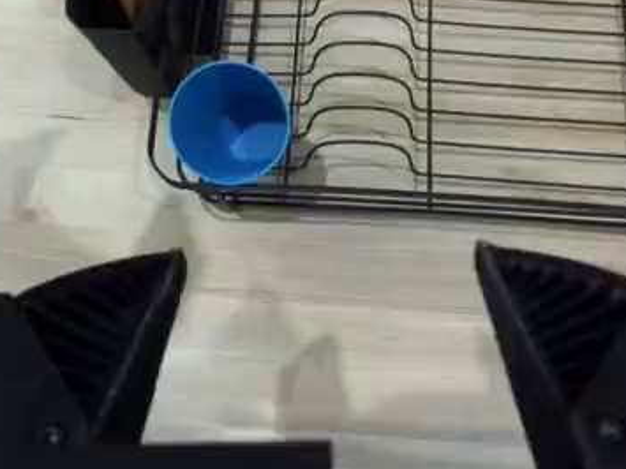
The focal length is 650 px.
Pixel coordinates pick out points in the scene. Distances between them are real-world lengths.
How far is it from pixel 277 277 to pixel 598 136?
0.274 metres

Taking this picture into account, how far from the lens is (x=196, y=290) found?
0.478 metres

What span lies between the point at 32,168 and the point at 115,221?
8.2 cm

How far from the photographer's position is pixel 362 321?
46.9 centimetres

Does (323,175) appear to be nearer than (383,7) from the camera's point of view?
Yes

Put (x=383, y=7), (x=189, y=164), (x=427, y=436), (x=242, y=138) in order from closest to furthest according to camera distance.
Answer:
(x=189, y=164) → (x=427, y=436) → (x=242, y=138) → (x=383, y=7)

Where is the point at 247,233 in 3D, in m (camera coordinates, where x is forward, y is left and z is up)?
(0.488, 0.049, 0.001)

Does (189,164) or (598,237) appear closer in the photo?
(189,164)

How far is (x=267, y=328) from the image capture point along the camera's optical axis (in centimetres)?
46.9

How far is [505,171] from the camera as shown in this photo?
0.495m

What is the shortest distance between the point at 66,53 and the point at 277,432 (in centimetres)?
35.0

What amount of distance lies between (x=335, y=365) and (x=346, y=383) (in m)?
0.014

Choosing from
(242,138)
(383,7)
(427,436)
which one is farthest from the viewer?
(383,7)

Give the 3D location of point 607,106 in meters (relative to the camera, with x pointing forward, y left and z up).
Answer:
(0.508, -0.235, 0.102)

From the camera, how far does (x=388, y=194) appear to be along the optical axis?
18.03 inches

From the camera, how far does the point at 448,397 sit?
45.4 cm

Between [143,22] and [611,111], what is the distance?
36.1 centimetres

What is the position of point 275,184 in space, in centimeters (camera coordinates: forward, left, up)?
(48.6, 2.8, 3.8)

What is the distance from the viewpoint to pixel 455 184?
493 millimetres

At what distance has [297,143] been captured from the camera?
0.505 m

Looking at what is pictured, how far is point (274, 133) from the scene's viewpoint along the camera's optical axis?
47.9 cm

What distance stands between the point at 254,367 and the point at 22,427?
35.1 centimetres

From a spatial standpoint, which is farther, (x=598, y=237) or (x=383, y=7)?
(x=383, y=7)
